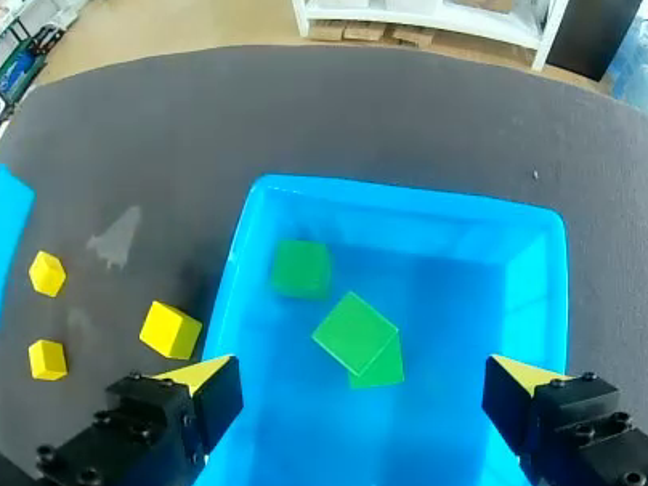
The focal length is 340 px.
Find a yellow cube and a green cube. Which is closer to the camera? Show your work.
Yellow cube: pixel (169, 332), depth ≈ 18.8 cm
Green cube: pixel (355, 334), depth ≈ 14.9 cm
Compare the depths: 14.9 < 18.8
Answer: green cube
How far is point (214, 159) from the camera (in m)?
0.272
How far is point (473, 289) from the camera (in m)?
0.214
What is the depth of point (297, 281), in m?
0.205
